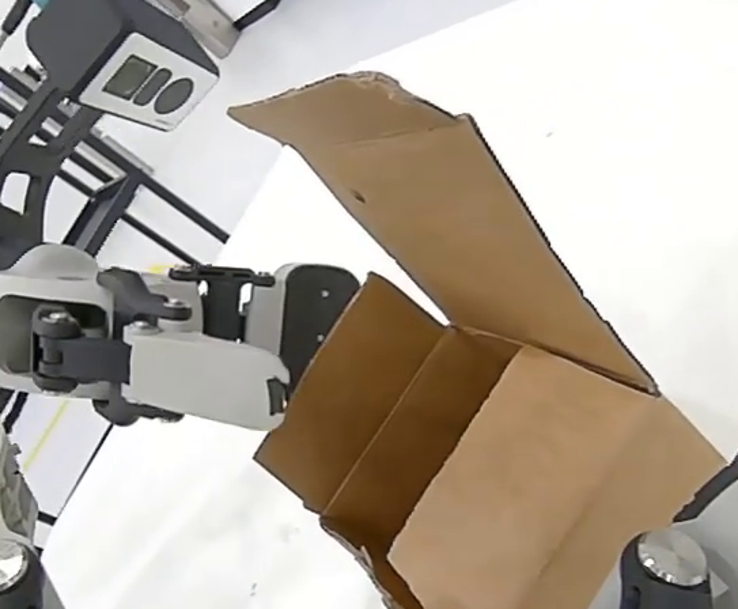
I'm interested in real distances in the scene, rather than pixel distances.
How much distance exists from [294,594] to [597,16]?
37.1cm

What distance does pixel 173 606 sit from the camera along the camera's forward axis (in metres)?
0.390

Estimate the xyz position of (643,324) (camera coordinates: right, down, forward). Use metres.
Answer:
(0.105, 0.007, 0.251)

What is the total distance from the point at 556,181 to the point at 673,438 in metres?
0.219

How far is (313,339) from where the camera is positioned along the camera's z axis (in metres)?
0.259

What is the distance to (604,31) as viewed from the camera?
38.0cm

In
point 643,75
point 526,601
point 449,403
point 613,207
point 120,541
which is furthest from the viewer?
point 120,541

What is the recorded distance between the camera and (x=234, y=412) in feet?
0.539

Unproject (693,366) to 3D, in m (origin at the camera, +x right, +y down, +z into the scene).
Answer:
(0.113, 0.021, 0.226)

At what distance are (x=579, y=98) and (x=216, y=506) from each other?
0.331 m

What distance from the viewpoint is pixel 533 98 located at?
0.397m

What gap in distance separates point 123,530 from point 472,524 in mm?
433

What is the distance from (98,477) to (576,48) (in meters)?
0.533

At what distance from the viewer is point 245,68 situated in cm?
384.6

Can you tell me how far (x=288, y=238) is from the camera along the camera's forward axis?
557 millimetres

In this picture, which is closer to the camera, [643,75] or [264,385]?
[264,385]

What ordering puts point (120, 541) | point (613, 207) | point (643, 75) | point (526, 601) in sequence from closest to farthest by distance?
point (526, 601) → point (613, 207) → point (643, 75) → point (120, 541)

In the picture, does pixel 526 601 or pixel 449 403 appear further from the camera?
pixel 449 403

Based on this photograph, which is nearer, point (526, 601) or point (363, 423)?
point (526, 601)

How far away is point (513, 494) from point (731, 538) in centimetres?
6.9

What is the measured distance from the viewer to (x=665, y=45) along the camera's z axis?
332 millimetres

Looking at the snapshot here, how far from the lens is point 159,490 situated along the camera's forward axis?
49.0 centimetres

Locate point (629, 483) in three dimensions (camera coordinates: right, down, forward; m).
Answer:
(0.057, 0.039, 0.140)
